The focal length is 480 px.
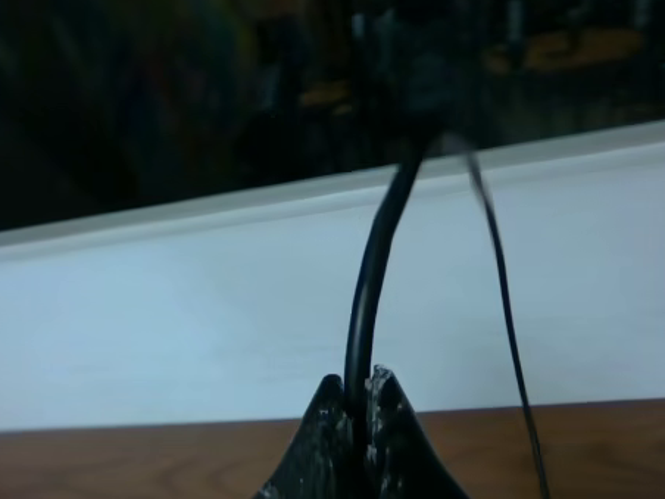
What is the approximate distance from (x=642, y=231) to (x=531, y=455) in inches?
12.55

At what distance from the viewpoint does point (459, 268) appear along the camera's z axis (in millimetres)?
596

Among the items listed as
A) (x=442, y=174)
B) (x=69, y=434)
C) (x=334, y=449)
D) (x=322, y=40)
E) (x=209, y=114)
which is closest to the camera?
(x=334, y=449)

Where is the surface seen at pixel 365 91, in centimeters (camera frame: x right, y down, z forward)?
(4.4, -20.4, 61.7)

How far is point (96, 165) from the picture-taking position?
0.75m

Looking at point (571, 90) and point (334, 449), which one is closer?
point (334, 449)

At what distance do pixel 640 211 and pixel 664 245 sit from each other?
2.15 inches

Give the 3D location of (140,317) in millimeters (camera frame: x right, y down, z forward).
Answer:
(-286, 101, 721)

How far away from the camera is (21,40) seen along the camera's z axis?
2.227ft

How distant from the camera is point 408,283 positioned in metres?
0.62

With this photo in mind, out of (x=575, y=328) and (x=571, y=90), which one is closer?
(x=571, y=90)

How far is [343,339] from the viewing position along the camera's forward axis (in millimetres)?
680

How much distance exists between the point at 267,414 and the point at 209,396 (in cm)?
9.8

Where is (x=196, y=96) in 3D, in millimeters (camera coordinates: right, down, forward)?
(-188, -213, 667)

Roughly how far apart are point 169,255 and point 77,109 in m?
0.27

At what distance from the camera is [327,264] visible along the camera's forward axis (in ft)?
2.05

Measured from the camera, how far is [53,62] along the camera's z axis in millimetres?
685

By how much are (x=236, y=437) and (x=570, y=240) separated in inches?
22.81

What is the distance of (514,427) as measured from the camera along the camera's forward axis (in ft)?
2.18

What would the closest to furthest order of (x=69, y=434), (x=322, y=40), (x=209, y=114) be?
1. (x=322, y=40)
2. (x=209, y=114)
3. (x=69, y=434)

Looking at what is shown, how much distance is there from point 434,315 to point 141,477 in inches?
20.52

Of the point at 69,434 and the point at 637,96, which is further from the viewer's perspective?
the point at 69,434

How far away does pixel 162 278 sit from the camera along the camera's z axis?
678 millimetres
